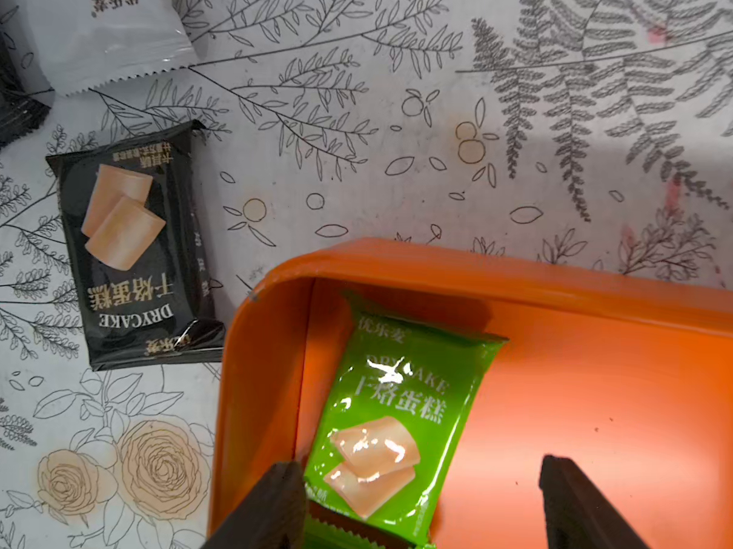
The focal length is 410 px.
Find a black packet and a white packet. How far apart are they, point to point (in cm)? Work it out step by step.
Black packet: pixel (147, 302), depth ≈ 13.8 cm
White packet: pixel (106, 25), depth ≈ 13.2 cm
Offset in the image plane ≈ 8.5 cm
Depth offset = 13.8 - 13.2 = 0.6 cm
Total distance = √(offset in the image plane² + depth offset²) = √(8.5² + 0.6²) = 8.5 cm
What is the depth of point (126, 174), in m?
0.135
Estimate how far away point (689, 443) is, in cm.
13.6
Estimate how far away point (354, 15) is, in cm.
13.6
